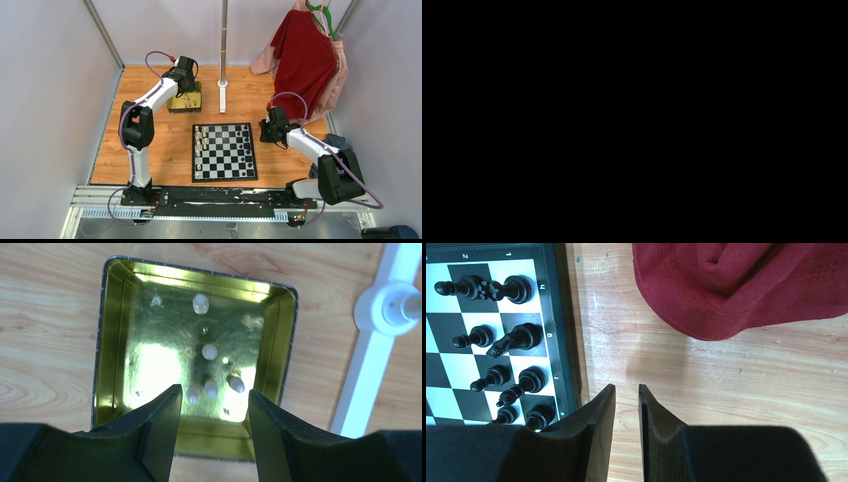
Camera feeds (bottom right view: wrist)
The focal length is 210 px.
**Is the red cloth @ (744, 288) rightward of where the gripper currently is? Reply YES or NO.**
YES

